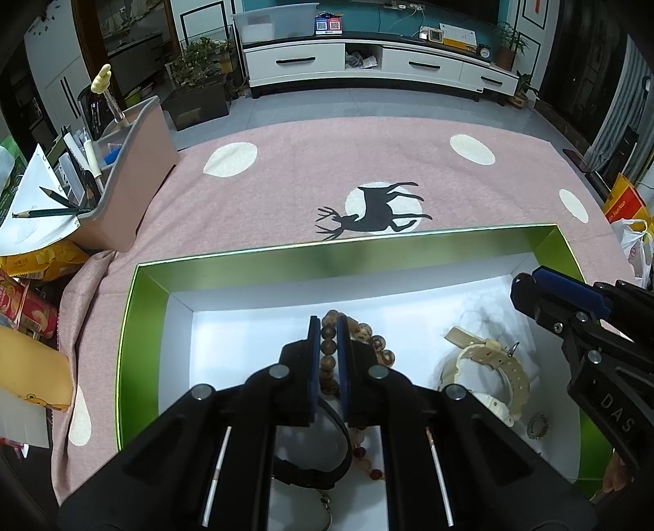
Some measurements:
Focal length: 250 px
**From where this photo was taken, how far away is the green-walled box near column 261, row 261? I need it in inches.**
~4.8 inches

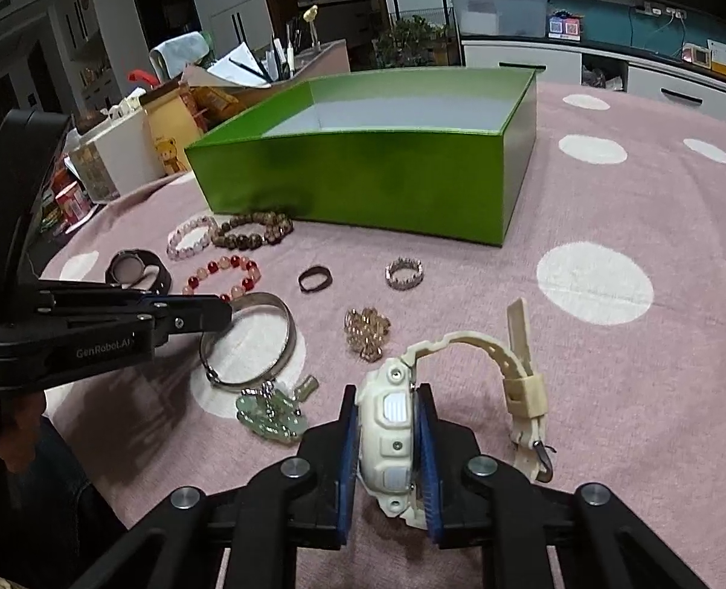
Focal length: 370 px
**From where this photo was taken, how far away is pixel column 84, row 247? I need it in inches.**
~15.0 inches

